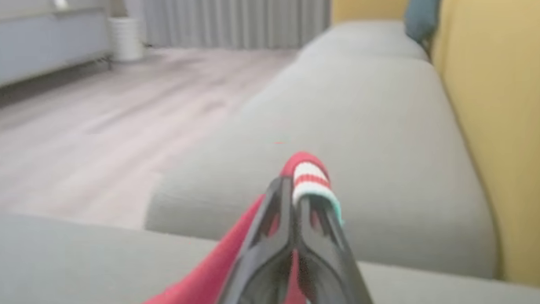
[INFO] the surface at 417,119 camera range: 0.83 m
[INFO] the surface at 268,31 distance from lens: 3.79 m
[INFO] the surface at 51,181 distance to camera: 1.45 m
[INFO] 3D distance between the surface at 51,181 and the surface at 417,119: 1.30 m
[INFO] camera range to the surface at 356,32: 2.04 m
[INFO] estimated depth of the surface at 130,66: 3.33 m
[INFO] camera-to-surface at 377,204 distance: 0.56 m
